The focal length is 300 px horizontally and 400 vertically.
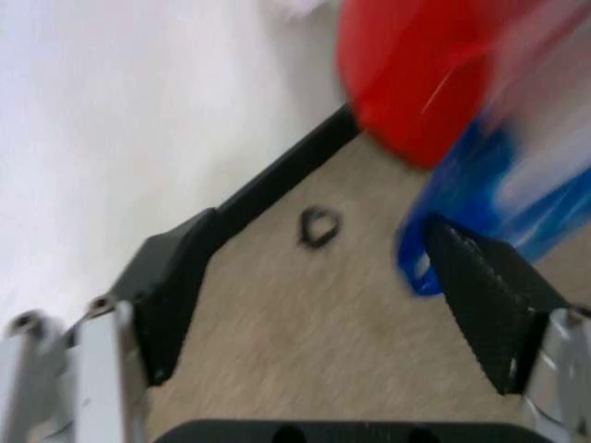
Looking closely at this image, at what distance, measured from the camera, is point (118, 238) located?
402 mm

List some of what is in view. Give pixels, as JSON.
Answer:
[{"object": "small black ring", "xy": [319, 226]}]

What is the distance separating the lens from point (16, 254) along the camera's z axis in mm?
357

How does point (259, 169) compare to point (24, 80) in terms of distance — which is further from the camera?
point (259, 169)

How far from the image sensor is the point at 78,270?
0.397m

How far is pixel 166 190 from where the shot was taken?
0.404 m

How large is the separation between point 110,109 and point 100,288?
0.651 feet

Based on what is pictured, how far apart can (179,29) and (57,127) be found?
0.156m

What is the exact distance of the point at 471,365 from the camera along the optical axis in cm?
28.0

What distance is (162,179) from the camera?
15.55 inches

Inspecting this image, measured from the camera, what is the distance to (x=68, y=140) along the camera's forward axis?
13.06 inches

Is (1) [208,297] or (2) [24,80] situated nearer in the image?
(2) [24,80]

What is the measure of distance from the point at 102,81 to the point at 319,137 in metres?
0.284

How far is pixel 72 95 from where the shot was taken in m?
0.316

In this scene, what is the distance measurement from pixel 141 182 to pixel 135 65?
0.358ft

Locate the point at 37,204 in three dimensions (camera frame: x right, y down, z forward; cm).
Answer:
(-30.0, -1.8, 34.4)

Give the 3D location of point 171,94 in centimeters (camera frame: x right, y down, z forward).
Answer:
(-14.8, -11.7, 35.7)
